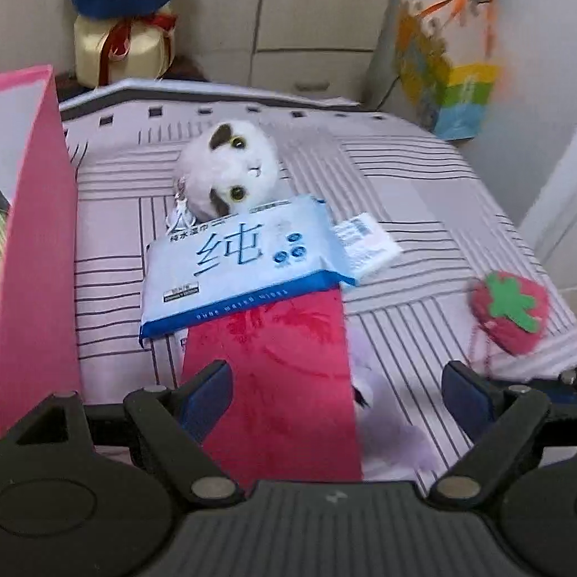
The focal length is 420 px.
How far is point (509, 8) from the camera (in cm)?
61.6
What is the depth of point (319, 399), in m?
0.19
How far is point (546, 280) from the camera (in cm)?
35.6
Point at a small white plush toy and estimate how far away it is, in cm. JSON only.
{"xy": [227, 168], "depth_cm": 25.1}
